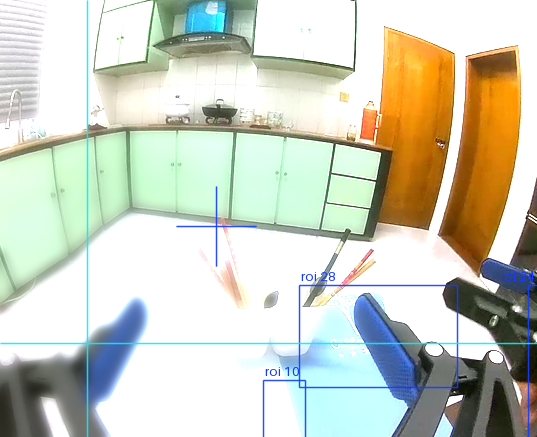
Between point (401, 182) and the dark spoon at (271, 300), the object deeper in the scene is point (401, 182).
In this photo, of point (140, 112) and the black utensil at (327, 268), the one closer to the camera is the black utensil at (327, 268).
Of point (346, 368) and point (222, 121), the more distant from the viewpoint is point (222, 121).
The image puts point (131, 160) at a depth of 193 centimetres.
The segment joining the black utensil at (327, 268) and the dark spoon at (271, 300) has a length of 10 centimetres.
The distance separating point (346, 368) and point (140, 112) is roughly 275 centimetres.
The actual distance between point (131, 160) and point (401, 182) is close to 259 centimetres.
